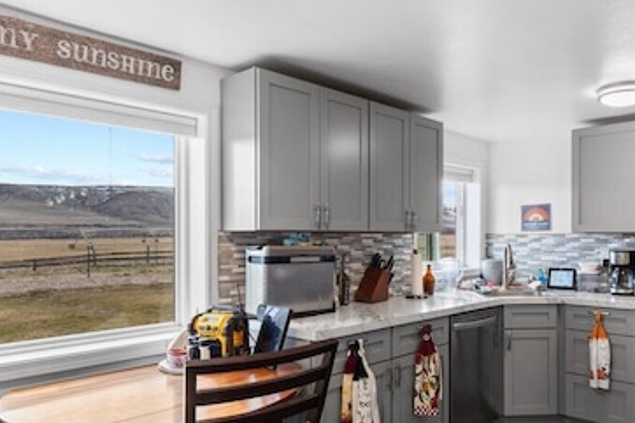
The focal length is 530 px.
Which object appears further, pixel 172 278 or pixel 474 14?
pixel 172 278

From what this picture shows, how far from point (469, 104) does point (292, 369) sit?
2.18 m

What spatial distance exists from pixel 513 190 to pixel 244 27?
3000mm

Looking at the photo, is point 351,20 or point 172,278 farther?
point 172,278

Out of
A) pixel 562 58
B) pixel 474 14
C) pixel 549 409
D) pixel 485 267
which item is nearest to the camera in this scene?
pixel 474 14

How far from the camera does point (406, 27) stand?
2363 mm

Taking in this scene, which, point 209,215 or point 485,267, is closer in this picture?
point 209,215

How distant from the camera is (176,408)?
1810 mm

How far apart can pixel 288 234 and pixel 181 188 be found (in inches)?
25.8

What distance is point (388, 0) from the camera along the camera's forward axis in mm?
2124

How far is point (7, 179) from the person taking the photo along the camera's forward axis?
250 centimetres

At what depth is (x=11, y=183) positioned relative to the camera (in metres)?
2.50

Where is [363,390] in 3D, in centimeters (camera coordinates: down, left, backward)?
(86, -23, -247)

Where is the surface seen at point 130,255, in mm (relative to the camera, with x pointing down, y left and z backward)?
(231, 913, -2803)

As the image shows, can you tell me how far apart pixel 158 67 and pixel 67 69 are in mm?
404

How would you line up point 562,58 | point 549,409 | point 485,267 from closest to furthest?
point 562,58
point 549,409
point 485,267

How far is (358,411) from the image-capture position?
2.46 meters

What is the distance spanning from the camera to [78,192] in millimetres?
2671

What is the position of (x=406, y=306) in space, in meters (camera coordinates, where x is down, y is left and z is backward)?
(0.58, -0.55, -3.18)

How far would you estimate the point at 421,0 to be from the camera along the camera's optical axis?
6.92ft

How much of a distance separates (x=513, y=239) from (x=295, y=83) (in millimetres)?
2622

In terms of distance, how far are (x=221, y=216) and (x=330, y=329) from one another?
0.92m

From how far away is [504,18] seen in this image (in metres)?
2.22
